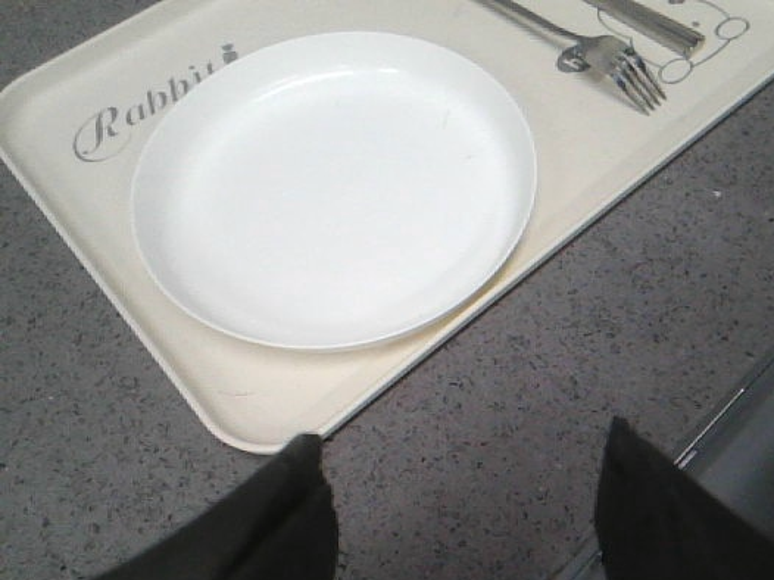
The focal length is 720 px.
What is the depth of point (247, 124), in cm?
36.9
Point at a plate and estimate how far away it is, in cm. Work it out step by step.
Position in the image: (334, 190)
Edges: (131, 191), (534, 191)
Span in pixels = 534 − 131 = 403 px
Real span ≈ 18.4 cm
Depth = focal length × real span / span in pixels = 720 × 18.4 / 403 = 32.9 cm
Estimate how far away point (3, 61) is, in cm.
41.3
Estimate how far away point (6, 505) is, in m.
0.283
